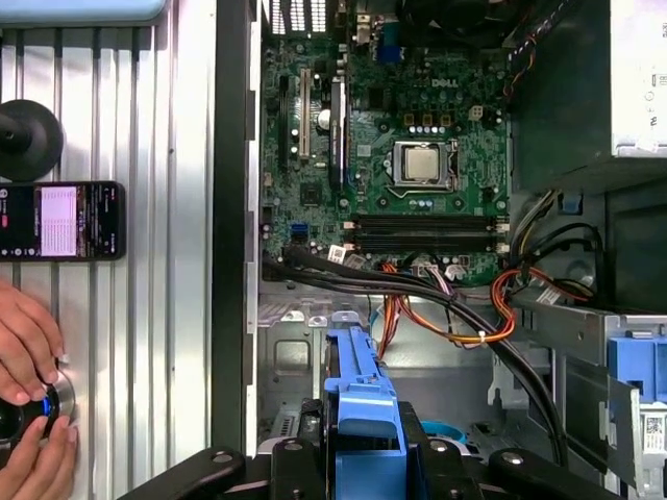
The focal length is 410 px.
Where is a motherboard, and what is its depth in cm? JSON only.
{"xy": [386, 138], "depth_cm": 40.9}
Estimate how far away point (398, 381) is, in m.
0.420
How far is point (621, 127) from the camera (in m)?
0.270
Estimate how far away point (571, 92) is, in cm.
31.6
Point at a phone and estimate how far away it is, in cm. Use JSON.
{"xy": [52, 221], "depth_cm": 40.8}
